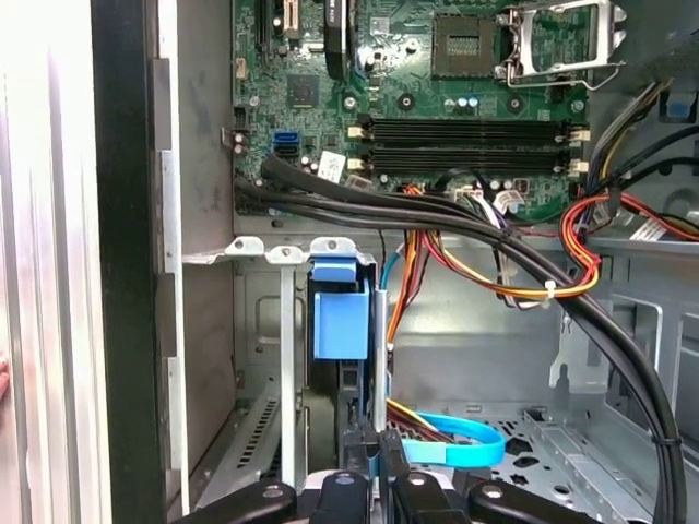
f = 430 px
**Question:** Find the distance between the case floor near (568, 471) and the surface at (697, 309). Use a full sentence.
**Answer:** Measured point to point, the case floor near (568, 471) and the surface at (697, 309) are 12 cm apart.

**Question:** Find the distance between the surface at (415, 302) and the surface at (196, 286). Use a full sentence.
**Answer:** Measured point to point, the surface at (415, 302) and the surface at (196, 286) are 16 cm apart.

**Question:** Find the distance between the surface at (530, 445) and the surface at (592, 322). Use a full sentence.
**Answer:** Measured point to point, the surface at (530, 445) and the surface at (592, 322) are 11 cm apart.

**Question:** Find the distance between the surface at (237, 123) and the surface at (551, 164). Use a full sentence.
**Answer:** Measured point to point, the surface at (237, 123) and the surface at (551, 164) are 22 cm apart.

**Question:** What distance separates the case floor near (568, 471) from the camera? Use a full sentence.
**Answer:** Looking through the camera, the case floor near (568, 471) is about 25 cm away.

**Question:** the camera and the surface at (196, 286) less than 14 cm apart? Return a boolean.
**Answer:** False

